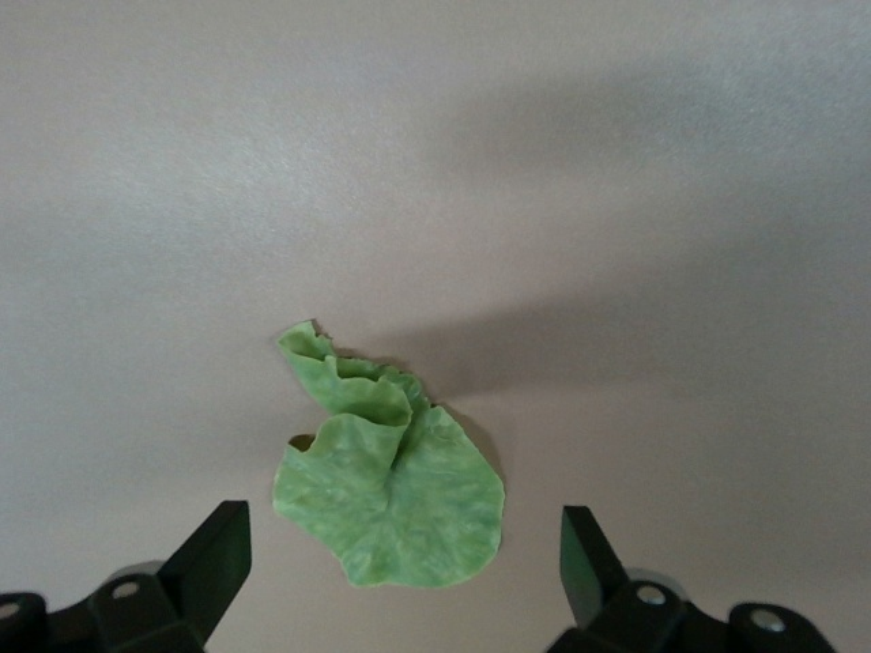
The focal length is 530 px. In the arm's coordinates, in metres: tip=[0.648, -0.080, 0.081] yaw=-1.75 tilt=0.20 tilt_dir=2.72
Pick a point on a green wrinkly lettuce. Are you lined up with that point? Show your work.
Green wrinkly lettuce: pixel (391, 486)
Spot straight below the gripper: (425, 419)
Gap right in the image ≈ -0.018 m
Gap up in the image ≈ -0.036 m
Image right, in the arm's axes = (cos(yaw), sin(yaw)) = (cos(-1.75), sin(-1.75)) = (-0.178, -0.984)
Image up, in the arm's axes = (-sin(yaw), cos(yaw)) = (0.984, -0.178)
Move = gap right * image right + gap up * image up = -0.018 * (-0.178, -0.984) + (-0.036) * (0.984, -0.178) = (-0.032, 0.024) m
Target = tip + move = (0.648, -0.080) + (-0.032, 0.024) = (0.616, -0.056) m
Distance to move = sqrt((-0.032)^2 + 0.024^2) = 0.040 m
Lined up (within 0.02 m)? 0.040 >= 0.02, so no
